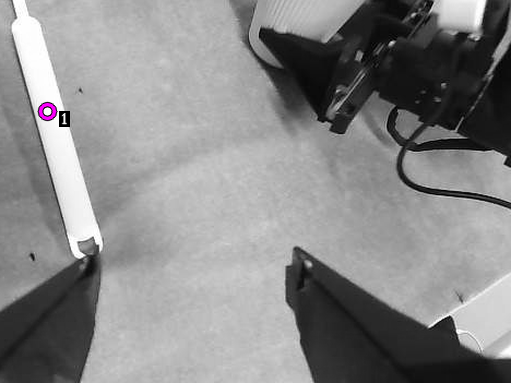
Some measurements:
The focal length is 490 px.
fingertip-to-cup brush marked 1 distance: 8.8 inches
